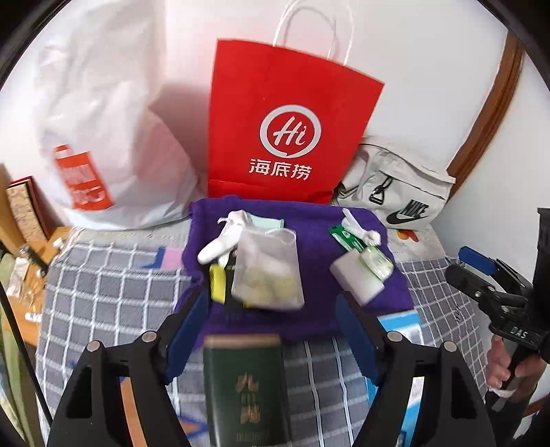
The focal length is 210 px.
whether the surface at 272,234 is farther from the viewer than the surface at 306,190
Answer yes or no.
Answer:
No.
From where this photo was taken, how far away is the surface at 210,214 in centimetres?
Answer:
Its depth is about 31.6 centimetres.
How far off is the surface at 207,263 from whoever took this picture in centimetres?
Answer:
I'd say 25.7 centimetres.
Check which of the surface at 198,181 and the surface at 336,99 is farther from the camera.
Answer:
The surface at 198,181 is more distant.
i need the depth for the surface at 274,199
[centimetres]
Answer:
That's 36.4 centimetres.
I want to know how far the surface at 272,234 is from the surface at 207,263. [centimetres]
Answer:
About 9.7 centimetres, straight-line.
